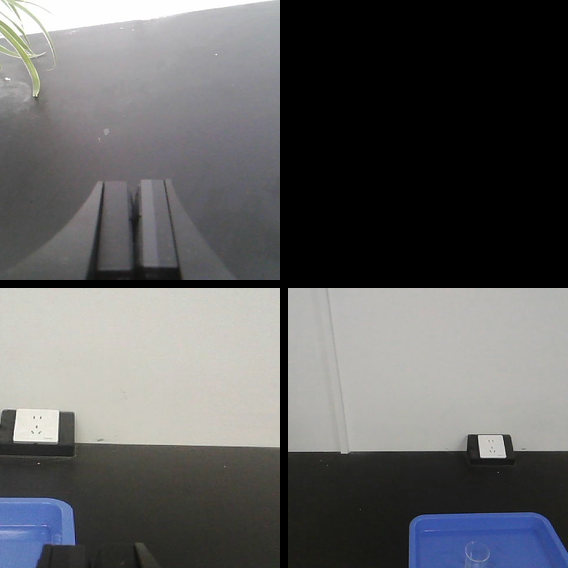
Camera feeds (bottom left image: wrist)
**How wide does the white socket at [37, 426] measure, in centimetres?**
8.8 centimetres

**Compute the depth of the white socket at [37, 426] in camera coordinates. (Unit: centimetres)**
78.1 centimetres

